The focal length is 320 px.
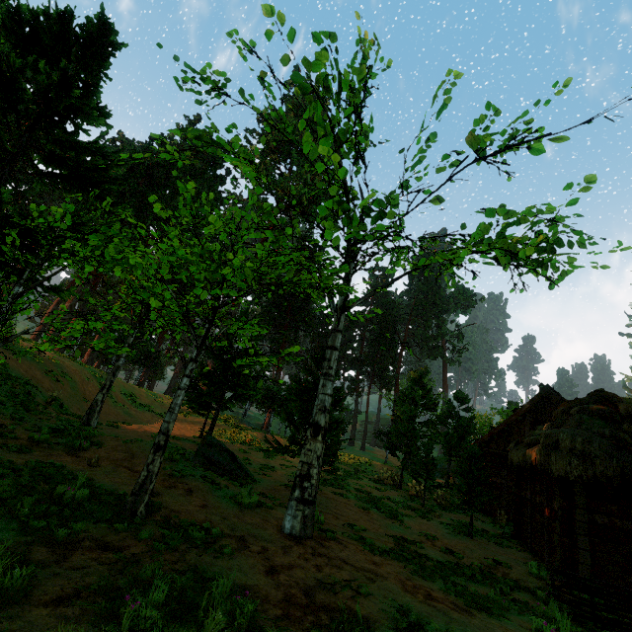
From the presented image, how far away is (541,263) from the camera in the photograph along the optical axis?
28.2ft

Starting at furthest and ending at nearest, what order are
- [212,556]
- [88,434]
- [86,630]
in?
[88,434] → [212,556] → [86,630]

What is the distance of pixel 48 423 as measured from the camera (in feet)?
38.6

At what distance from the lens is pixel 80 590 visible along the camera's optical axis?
12.7 ft

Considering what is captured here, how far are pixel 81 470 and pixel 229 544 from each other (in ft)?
16.3

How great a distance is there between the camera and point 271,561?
582 cm

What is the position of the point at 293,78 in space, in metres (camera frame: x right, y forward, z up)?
(-0.51, 7.26, 5.46)

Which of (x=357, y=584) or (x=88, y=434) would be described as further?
(x=88, y=434)

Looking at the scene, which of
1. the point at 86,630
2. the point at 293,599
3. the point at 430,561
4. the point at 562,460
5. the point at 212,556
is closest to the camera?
the point at 86,630

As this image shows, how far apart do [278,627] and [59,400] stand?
2022 cm

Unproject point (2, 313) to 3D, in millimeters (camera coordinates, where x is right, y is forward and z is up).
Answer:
(-5201, 5242, 41)

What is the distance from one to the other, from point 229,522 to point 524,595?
8553mm

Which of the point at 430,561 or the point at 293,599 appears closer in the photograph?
the point at 293,599

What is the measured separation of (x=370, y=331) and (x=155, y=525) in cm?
5756

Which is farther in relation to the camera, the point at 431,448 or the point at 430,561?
the point at 431,448

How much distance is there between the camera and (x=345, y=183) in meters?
8.59

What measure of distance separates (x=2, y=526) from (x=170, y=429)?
2667 mm

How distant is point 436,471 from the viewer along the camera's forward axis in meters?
43.4

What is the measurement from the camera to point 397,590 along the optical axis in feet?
19.0

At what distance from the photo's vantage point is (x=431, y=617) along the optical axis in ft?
16.4

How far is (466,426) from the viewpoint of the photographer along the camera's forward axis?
94.1 feet

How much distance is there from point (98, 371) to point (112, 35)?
22.9 metres

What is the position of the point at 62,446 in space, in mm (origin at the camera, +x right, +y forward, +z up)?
(-7934, 9898, -4099)
